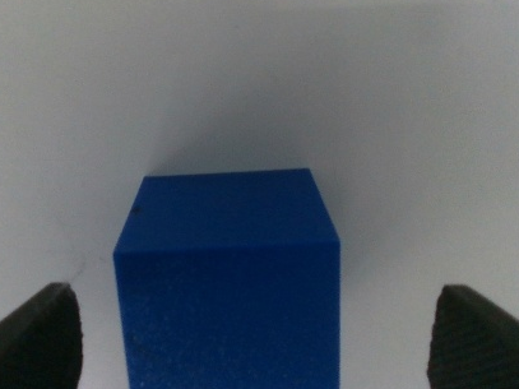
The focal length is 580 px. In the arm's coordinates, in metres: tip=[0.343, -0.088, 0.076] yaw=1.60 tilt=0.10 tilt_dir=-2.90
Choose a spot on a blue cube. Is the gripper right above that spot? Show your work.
Blue cube: at (230, 281)
Where the gripper would land: (257, 283)
Gap right in the image ~ -0.007 m
Gap up in the image ~ 0.000 m
Image right, in the arm's axes = (cos(yaw), sin(yaw)) = (cos(1.60), sin(1.60)) = (-0.029, 1.000)
Image up, in the arm's axes = (-sin(yaw), cos(yaw)) = (-1.000, -0.029)
Move = gap right * image right + gap up * image up = -0.007 * (-0.029, 1.000) + 0.000 * (-1.000, -0.029) = (0.000, -0.007) m
Target = tip + move = (0.343, -0.088) + (0.000, -0.007) = (0.343, -0.095) m
Distance to move = sqrt(0.000**2 + (-0.007)**2) = 0.007 m
Lined up (within 0.02 m)? 0.007 < 0.02, so yes
